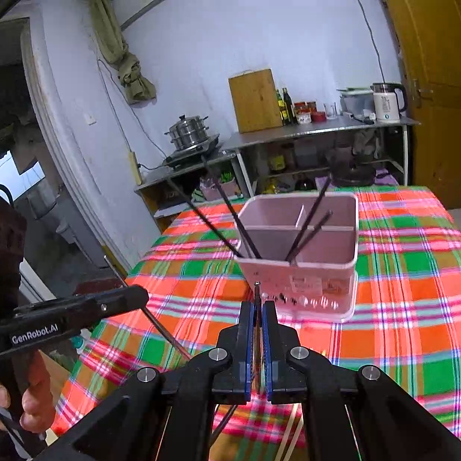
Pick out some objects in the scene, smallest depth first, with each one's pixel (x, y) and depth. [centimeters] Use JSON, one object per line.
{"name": "pink plastic utensil holder", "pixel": [321, 282], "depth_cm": 25.3}
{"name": "white electric kettle", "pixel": [387, 110], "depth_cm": 93.1}
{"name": "dark glass bottle", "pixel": [287, 101], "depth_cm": 132.2}
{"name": "wooden cutting board", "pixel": [253, 95], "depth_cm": 133.0}

